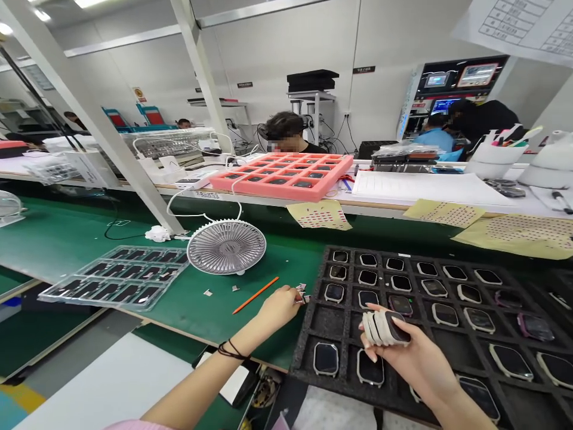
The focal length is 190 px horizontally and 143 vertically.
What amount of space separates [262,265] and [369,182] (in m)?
0.422

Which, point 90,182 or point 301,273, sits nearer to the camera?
point 301,273

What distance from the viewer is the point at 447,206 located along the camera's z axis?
0.342m

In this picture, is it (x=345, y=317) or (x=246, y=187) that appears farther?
(x=246, y=187)

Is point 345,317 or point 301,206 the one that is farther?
point 301,206

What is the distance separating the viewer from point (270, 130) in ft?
3.460

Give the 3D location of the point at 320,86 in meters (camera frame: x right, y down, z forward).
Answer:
(0.376, -1.853, 2.075)

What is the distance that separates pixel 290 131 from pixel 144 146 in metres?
0.648

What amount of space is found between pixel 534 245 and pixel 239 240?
0.606 m

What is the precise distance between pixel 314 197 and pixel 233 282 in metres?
0.359

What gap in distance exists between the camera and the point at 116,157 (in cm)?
53.0

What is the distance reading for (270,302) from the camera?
0.360m

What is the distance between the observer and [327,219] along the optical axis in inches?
18.68

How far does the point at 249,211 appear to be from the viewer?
3.804ft

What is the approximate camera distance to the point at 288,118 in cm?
101.1

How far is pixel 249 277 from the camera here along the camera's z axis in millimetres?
514

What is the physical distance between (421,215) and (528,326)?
1.030 ft

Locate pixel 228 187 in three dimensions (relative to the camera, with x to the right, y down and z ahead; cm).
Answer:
(-15.3, -9.6, 51.6)

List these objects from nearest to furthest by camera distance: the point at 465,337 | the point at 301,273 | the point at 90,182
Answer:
1. the point at 465,337
2. the point at 301,273
3. the point at 90,182

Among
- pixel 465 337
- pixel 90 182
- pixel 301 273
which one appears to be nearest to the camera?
pixel 465 337

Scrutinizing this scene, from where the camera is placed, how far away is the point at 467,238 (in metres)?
0.384

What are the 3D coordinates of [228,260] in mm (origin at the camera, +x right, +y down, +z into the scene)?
(-132, 138, 443)

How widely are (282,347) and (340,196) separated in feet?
1.373
